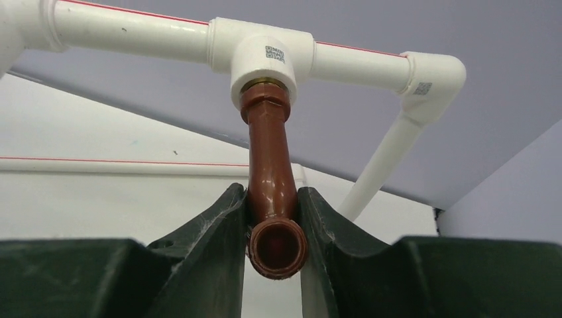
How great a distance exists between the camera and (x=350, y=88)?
0.487 m

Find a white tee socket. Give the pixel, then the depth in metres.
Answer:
(272, 60), 0.153 metres

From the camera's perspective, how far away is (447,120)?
49.3 centimetres

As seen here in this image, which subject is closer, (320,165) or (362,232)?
(362,232)

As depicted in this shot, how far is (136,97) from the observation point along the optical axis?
0.613 metres

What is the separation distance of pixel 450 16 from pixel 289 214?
16.24 inches

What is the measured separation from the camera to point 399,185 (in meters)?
0.627

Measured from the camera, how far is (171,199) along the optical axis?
51.9 cm

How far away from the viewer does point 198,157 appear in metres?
0.595

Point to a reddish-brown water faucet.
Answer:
(270, 159)

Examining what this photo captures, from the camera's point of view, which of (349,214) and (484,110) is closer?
(349,214)

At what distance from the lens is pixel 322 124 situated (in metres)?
0.551

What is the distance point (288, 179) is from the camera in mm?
126

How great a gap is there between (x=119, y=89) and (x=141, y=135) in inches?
4.47

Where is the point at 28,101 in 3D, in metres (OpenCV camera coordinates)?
(-0.526, -0.118, 0.594)

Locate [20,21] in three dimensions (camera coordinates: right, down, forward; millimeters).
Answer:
(-129, -68, 141)

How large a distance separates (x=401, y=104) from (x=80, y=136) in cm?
59.6

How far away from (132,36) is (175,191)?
41.4 cm

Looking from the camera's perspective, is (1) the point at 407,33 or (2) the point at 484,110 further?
(2) the point at 484,110
